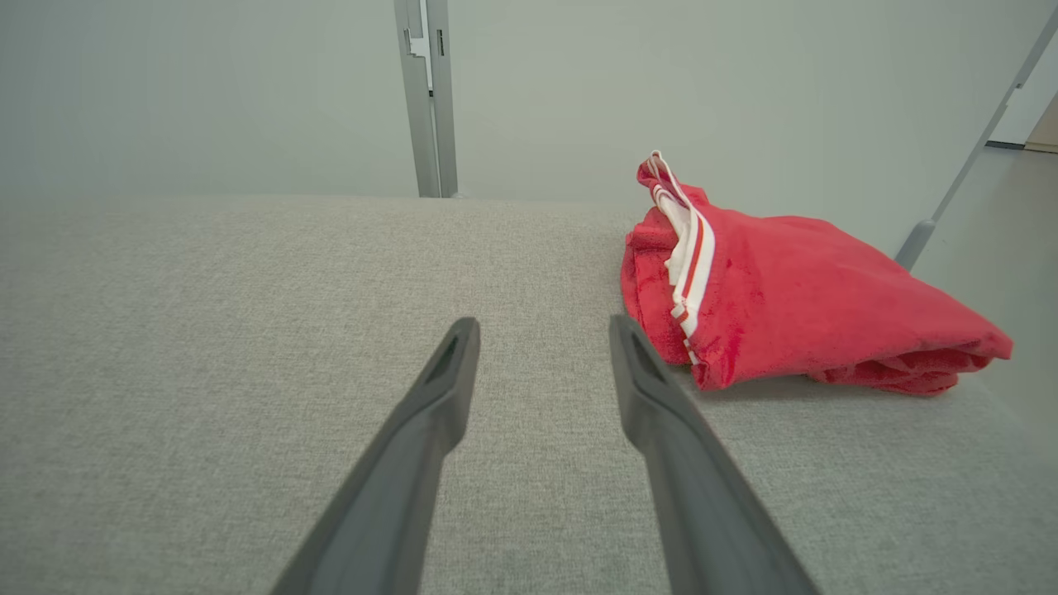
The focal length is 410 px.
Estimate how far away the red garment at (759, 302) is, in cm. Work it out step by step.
Actual span ≈ 21.7 cm
Opposite edges: (626, 248), (955, 383)
Span in the image = √((955 - 626)² + (383 - 248)²) = 356 px
Depth = focal length · actual span / span in the image = 410 · 21.7 / 356 = 25.0 cm
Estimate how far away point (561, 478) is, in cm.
18.7
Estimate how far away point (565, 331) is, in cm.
26.0
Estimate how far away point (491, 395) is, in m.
0.219
